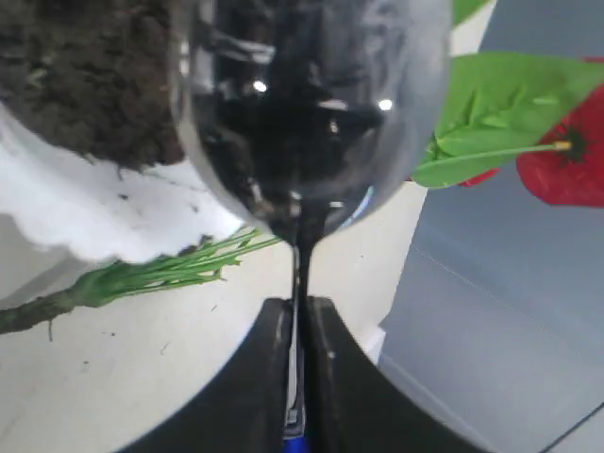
[request] I'd like the distance from the camera to pixel <275, 397>. Measure in centimeters.
[reply] 7.3 centimeters.
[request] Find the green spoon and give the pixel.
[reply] This image doesn't seem to have a green spoon in it.
[request] If I'm looking through this camera, how far away is pixel <324, 223> in centimeters?
[reply] 10.2 centimeters.
